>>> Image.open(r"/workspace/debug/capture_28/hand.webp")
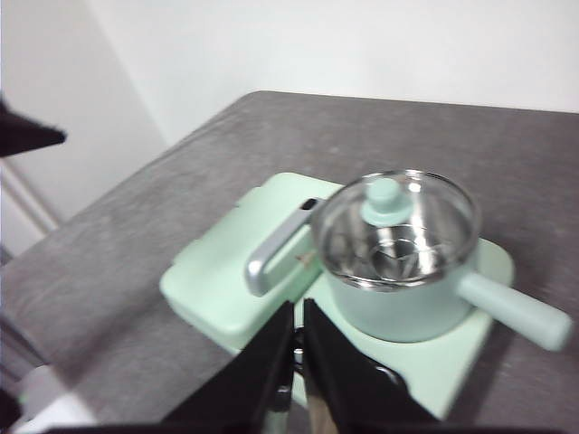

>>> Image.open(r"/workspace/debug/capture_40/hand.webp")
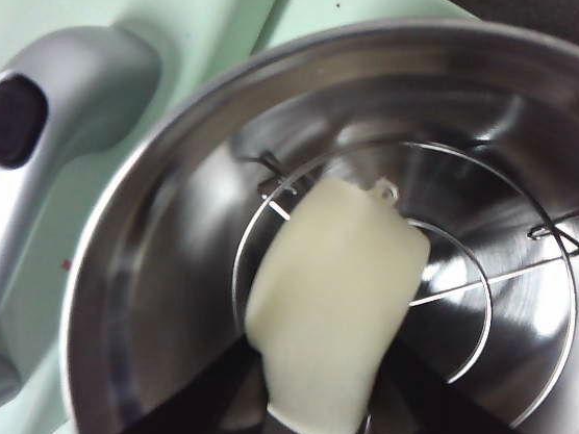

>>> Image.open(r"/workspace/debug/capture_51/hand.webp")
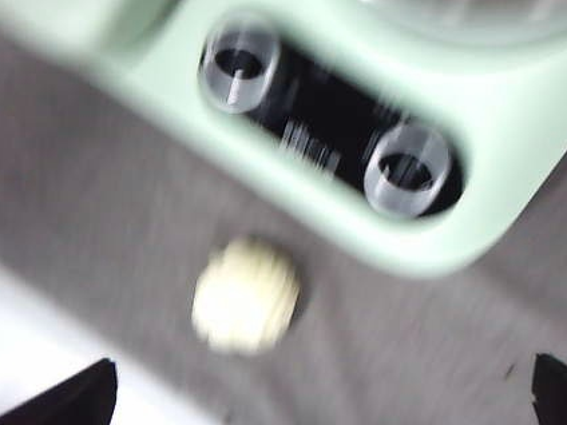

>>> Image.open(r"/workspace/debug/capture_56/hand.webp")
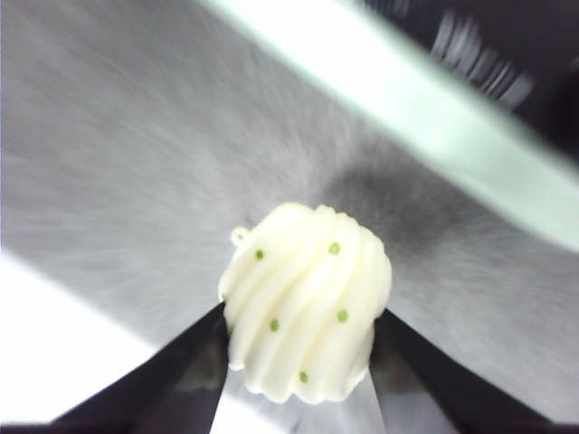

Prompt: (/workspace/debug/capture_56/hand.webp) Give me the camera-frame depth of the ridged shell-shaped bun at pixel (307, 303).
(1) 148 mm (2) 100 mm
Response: 2

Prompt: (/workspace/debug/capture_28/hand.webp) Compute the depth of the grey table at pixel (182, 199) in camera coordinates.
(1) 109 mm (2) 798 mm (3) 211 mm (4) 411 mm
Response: 2

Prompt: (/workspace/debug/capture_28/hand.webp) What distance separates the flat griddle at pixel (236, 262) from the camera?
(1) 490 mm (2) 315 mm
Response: 1

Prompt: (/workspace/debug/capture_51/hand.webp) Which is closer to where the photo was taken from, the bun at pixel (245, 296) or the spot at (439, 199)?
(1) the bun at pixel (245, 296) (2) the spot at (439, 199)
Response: 2

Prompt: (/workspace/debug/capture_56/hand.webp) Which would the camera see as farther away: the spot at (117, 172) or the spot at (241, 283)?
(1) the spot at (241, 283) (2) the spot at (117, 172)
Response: 2

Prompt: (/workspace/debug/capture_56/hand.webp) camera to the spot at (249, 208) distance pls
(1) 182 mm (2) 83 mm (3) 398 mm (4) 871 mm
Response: 1

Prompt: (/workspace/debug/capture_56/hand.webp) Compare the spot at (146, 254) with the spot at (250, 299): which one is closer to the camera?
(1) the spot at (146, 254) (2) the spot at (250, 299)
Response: 2

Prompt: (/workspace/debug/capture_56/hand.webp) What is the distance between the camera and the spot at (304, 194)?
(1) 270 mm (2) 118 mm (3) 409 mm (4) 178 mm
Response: 4

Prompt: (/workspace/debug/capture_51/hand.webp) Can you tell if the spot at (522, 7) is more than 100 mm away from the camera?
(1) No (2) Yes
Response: 2

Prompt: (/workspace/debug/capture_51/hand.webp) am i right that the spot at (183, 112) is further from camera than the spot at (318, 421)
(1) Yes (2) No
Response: 2

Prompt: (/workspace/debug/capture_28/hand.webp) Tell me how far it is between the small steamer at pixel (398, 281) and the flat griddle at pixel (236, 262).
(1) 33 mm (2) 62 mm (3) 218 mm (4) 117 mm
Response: 3

